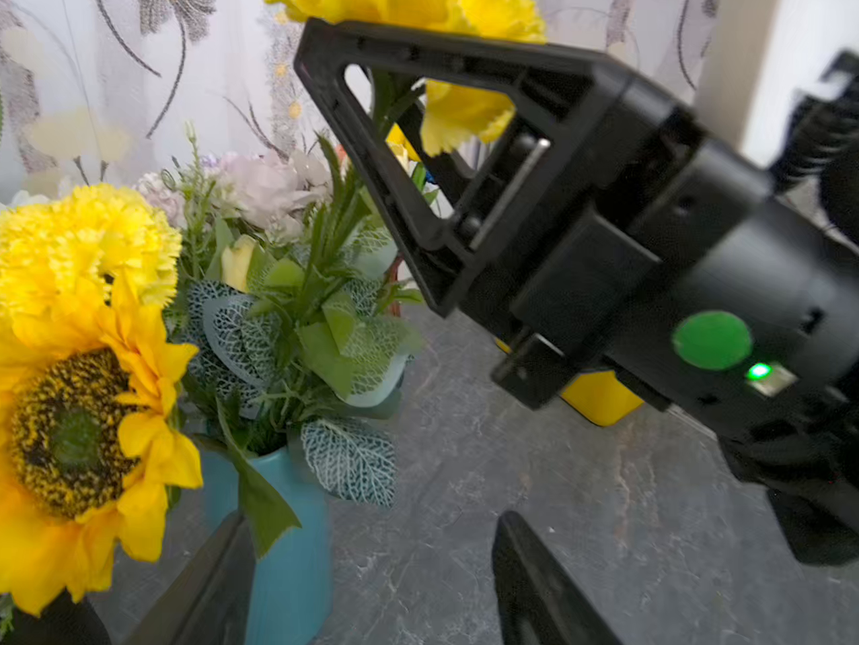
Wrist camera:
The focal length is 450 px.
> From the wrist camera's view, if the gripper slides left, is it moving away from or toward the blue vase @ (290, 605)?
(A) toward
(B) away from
A
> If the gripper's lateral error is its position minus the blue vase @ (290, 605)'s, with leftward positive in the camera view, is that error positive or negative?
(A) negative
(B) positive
A
